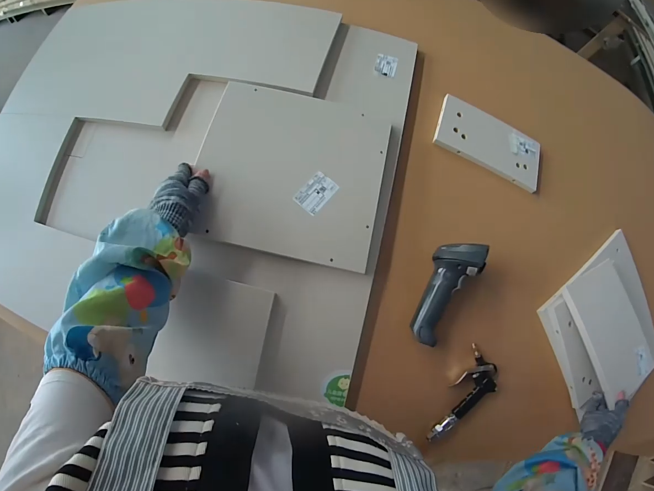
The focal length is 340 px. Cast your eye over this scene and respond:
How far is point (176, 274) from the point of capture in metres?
0.36

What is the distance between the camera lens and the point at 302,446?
0.681 ft

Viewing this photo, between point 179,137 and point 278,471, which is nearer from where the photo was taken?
point 278,471

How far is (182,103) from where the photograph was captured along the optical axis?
0.51 metres

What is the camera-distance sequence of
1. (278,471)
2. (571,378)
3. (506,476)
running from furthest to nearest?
1. (571,378)
2. (506,476)
3. (278,471)

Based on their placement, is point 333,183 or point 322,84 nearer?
point 333,183

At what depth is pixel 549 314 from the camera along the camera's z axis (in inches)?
19.77

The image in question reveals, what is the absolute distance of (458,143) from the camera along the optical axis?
55.6 cm

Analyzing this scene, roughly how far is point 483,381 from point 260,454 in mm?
428

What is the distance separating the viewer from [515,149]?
56.5 cm

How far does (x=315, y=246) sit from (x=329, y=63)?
33.8 centimetres

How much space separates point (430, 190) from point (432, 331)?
9.09 inches

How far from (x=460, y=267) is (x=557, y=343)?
272mm

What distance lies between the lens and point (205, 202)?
1.467 feet

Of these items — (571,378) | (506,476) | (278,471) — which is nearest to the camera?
(278,471)

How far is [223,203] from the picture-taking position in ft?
1.53

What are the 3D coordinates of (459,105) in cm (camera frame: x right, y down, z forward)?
(25.0, -27.1, 57.2)

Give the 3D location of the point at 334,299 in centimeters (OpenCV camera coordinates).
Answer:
(1.0, 7.6, 46.9)

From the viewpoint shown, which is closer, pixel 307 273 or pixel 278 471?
pixel 278 471

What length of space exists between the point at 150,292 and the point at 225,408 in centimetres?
18.2

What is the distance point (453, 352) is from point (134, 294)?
461 millimetres

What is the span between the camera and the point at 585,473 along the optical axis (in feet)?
0.96

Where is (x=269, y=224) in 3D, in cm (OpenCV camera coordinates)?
(-8.0, -2.9, 47.0)
